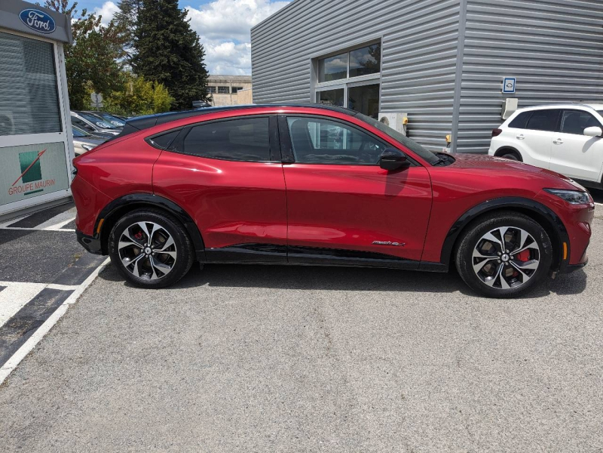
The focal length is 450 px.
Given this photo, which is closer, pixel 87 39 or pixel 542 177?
pixel 542 177

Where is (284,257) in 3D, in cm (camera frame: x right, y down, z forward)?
(-15, 27, 395)

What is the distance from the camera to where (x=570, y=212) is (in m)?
3.70

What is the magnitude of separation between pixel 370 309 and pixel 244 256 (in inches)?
46.5

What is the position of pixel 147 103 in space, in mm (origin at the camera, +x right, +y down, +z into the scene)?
(-10276, -8165, 30156)

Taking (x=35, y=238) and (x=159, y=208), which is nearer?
(x=159, y=208)

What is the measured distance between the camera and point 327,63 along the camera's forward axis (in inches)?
568

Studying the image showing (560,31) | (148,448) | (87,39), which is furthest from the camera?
(87,39)

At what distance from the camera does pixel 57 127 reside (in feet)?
25.1

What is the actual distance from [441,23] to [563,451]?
357 inches

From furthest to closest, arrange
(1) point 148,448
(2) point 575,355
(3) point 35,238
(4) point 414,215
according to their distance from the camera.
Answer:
(3) point 35,238 > (4) point 414,215 > (2) point 575,355 > (1) point 148,448

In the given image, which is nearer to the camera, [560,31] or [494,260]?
[494,260]

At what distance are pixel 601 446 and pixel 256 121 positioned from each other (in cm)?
325

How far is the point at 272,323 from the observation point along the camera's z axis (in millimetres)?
3473

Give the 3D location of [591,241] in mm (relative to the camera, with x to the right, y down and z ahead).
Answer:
(3561, 181, 5559)

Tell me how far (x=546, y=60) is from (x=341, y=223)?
8.60 m

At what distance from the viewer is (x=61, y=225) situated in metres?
6.41

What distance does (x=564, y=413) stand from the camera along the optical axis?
2395 millimetres

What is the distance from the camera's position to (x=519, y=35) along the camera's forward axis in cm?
945

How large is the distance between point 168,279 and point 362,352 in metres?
1.95

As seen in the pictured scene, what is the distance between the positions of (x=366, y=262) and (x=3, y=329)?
9.49 feet

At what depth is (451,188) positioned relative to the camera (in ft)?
12.2

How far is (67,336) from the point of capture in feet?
10.8
